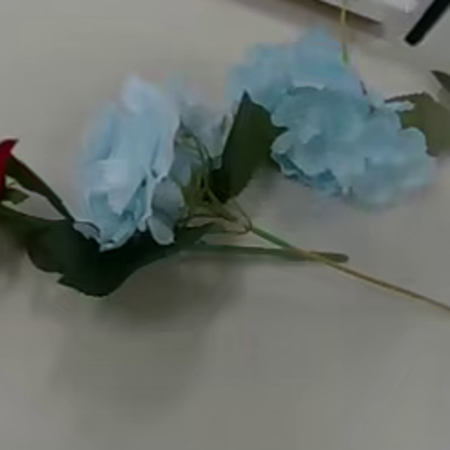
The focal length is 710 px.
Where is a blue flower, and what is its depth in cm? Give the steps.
Pixel: (329, 129)
Edge pixels: (249, 53), (406, 193)
Apparent size = √((406 - 249)² + (193 - 53)²) = 210 px
Real size ≈ 16.7 cm
Depth = focal length × real size / apparent size = 710 × 16.7 / 210 = 56.5 cm
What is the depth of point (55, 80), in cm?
57.6
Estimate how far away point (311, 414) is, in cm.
42.6
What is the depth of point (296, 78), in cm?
51.2
